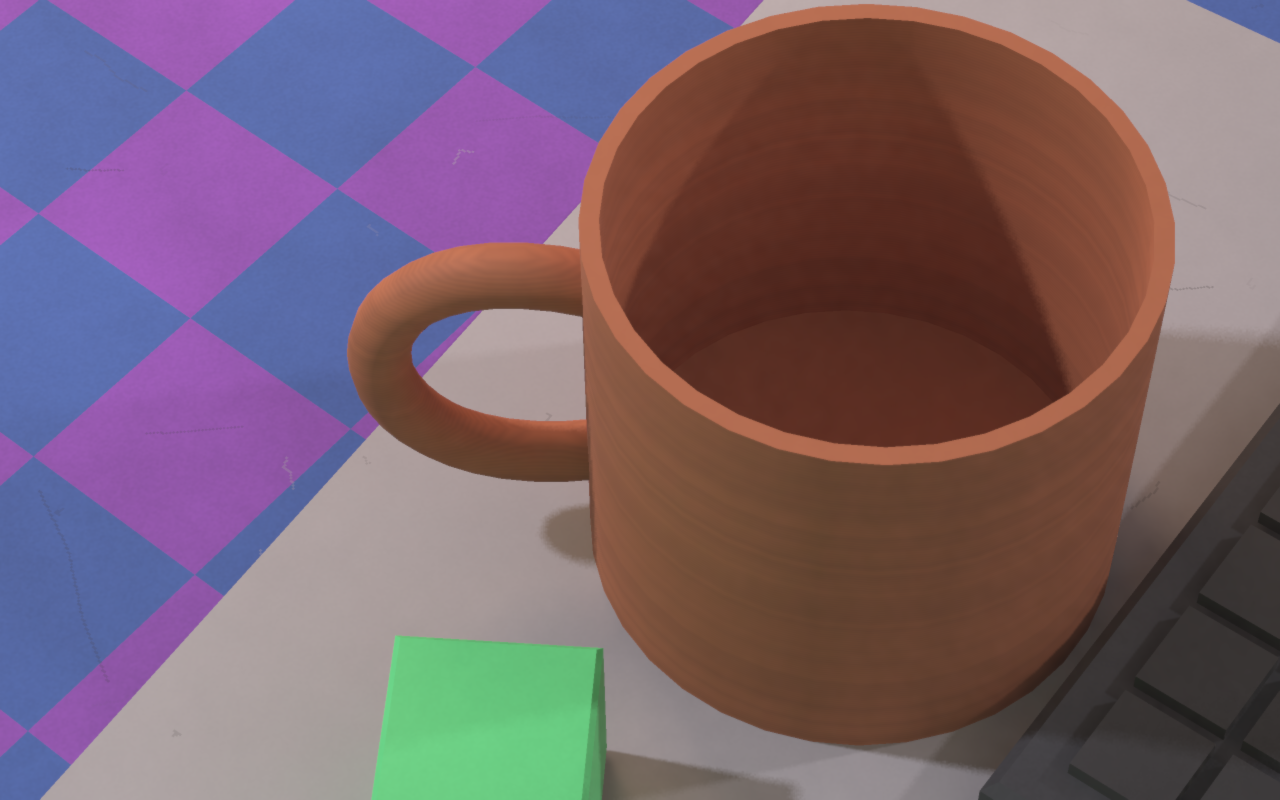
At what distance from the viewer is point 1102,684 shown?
47.2 cm

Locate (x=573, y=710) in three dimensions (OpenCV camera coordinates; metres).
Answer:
(-0.010, 0.046, 0.450)

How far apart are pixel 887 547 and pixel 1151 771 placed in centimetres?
5.9

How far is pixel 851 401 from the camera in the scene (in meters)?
0.52

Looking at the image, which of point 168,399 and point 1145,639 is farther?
point 168,399

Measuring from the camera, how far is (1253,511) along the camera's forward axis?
0.49 m

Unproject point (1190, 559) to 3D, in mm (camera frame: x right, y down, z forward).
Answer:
(88, 25, 485)

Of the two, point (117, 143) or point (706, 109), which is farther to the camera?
point (117, 143)

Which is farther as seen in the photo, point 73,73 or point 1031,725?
point 73,73

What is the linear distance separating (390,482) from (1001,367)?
106 millimetres

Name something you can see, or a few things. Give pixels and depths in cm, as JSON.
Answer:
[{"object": "mug", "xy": [836, 310], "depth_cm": 52.8}]

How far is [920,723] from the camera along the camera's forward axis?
478 mm

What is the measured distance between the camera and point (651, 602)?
477 mm

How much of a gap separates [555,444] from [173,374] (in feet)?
0.26

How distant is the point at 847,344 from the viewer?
1.719 ft

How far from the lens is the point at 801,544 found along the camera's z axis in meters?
0.44

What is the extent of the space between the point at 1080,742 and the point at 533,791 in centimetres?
8.6

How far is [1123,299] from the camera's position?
47.1 centimetres
